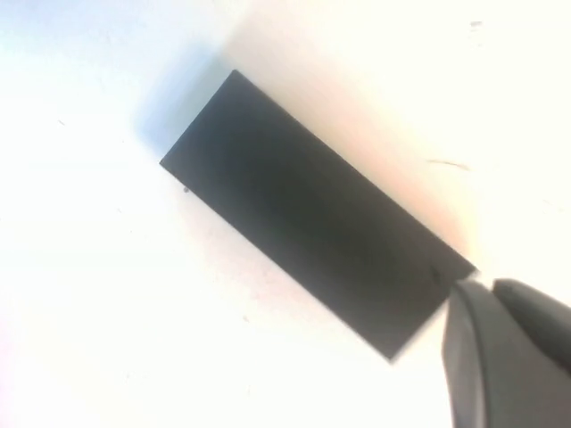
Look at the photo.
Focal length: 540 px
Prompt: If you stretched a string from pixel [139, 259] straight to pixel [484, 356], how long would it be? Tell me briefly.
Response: Roughly 295 mm in a straight line.

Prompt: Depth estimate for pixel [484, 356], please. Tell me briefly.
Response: I'd estimate 88 mm.

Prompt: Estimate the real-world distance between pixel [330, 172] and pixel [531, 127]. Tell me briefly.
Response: approx 118 mm

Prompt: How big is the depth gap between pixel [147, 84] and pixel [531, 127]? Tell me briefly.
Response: Roughly 48 mm farther from the camera.

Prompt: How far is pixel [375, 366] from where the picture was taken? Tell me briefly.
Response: That's 327 mm.

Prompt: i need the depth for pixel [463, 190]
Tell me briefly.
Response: Depth: 317 mm.

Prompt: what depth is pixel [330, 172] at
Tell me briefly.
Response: Estimated at 296 mm.

